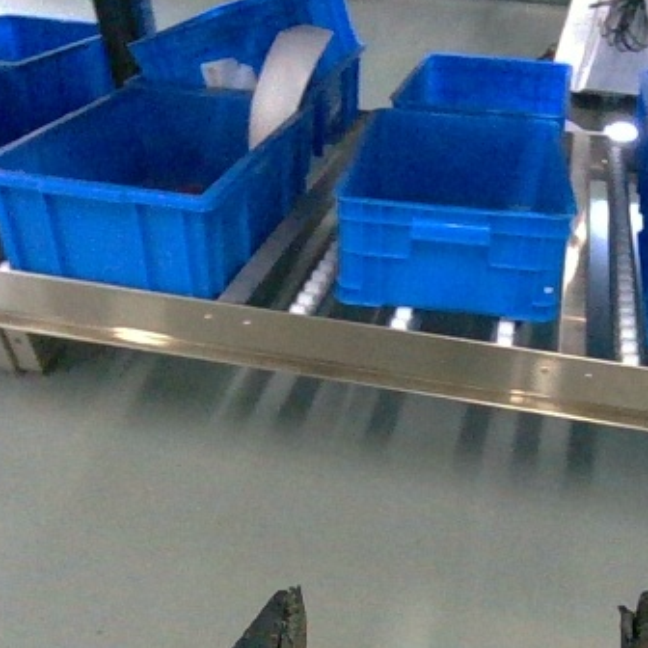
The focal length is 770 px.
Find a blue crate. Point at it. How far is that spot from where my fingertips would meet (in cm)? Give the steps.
Where the fingertips would meet: at (454, 583), depth ≈ 10.1 cm
Blue crate: at (458, 255), depth ≈ 104.5 cm
Ahead = object depth - fingertip depth = 104.5 - 10.1 = 94.4 cm
Right of the fingertips ≈ 8.9 cm
Down from the fingertips ≈ -23.1 cm
Total distance = sqrt(ahead^2 + right^2 + down^2) = sqrt(94.4^2 + 8.9^2 + (-23.1)^2) = 97.6 cm
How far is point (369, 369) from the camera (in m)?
1.08
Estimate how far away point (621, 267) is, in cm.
126.8
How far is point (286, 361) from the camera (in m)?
1.10
